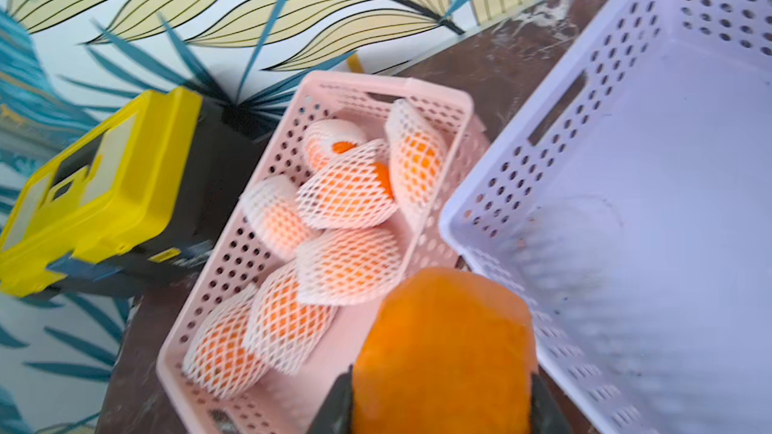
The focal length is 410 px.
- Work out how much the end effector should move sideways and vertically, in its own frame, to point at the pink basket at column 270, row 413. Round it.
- 17 centimeters to the left; 31 centimeters down
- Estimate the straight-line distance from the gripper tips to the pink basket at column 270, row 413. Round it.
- 41 centimeters
